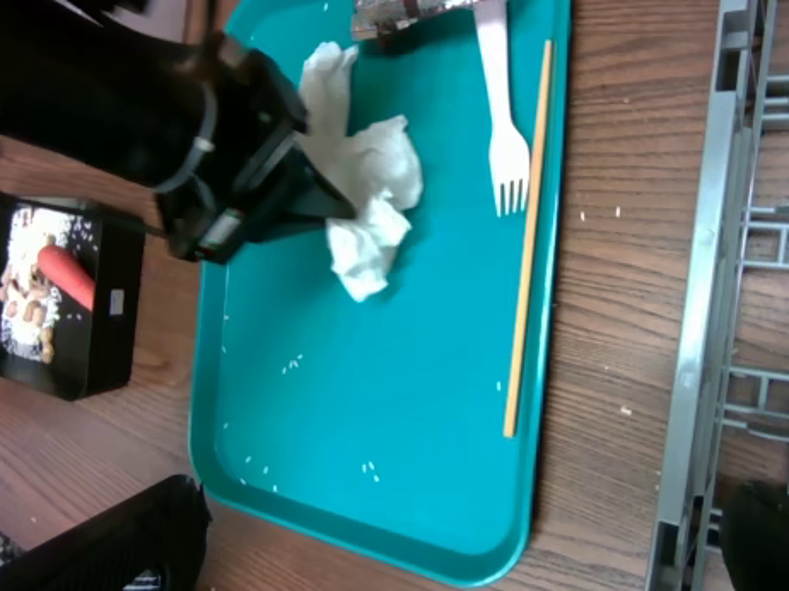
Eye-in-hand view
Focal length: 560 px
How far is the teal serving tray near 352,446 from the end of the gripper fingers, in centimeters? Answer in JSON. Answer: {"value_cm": 31.5}
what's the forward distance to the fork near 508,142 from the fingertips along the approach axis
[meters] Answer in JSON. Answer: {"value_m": 0.276}
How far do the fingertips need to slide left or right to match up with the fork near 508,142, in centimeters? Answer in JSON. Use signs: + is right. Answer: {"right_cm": 2.6}
